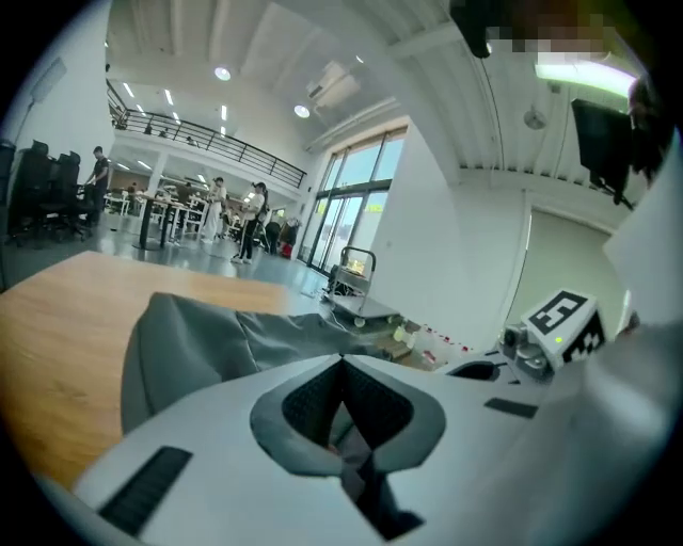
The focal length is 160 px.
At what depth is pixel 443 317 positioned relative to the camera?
2064mm

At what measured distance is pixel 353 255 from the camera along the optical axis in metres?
4.169

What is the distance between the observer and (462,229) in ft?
6.686

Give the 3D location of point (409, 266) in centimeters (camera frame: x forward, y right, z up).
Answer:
(263.4, 119.9, 16.7)

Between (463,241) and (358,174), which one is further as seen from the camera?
(358,174)

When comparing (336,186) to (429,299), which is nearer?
(429,299)

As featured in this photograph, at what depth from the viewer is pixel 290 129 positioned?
4935 millimetres

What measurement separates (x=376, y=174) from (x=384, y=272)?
9.658 ft

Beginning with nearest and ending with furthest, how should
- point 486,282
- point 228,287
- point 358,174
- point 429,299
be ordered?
1. point 228,287
2. point 486,282
3. point 429,299
4. point 358,174

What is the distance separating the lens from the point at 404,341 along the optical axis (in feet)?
6.825

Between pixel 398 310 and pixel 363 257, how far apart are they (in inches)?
66.60

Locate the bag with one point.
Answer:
(204, 342)

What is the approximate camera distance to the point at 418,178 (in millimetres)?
2703

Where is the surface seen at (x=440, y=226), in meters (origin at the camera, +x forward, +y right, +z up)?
(2.314, 1.640, 0.804)

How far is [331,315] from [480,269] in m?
2.135

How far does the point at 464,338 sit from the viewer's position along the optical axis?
5.817 ft

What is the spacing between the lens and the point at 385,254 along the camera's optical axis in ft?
9.958

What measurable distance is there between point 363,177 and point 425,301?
3.921 m
